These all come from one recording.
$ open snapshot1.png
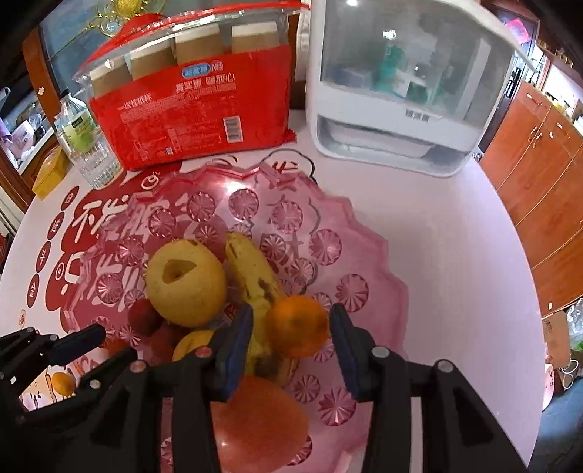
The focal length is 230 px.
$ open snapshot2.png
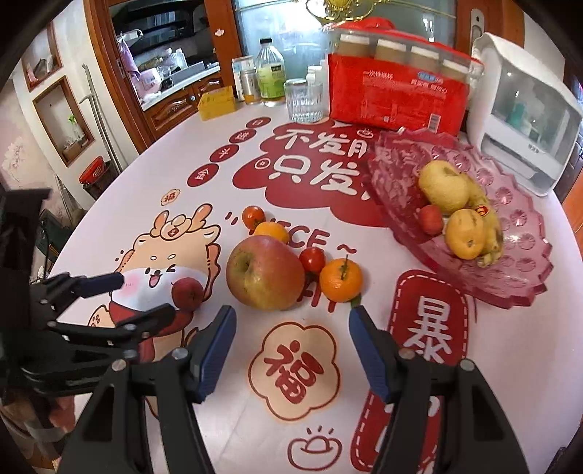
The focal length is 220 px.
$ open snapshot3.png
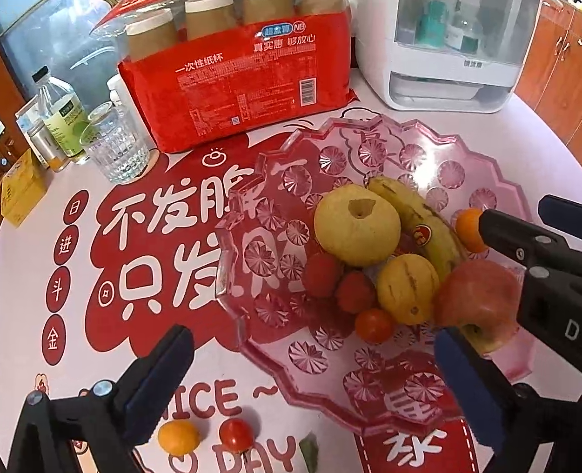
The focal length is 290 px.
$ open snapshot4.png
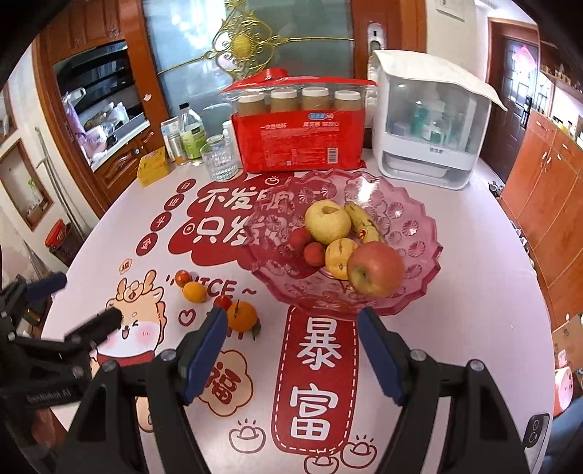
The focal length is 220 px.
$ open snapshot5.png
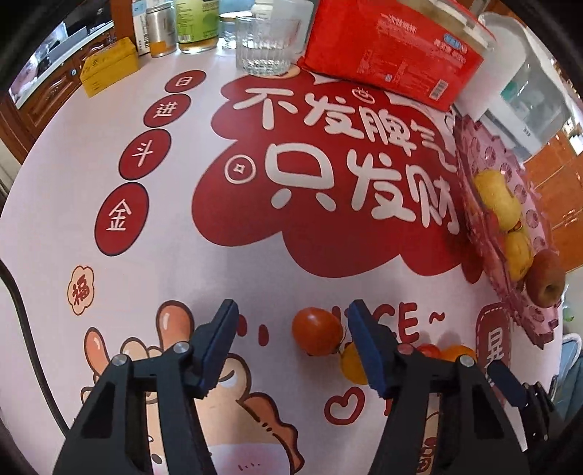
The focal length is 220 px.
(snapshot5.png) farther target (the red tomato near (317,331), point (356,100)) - Point (356,100)
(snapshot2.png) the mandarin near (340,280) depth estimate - 18.0 cm
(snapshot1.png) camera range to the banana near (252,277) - 16.3 cm
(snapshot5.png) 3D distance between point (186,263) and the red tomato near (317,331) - 9.3 cm
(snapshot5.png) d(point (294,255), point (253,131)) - 12.2 cm
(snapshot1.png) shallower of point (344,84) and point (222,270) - Point (222,270)
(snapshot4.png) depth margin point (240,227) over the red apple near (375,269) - 17.6 cm
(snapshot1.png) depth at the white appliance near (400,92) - 19.9 cm
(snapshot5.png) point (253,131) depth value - 18.3 cm
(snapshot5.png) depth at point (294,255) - 15.0 cm
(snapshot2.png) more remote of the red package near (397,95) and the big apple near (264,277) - The red package
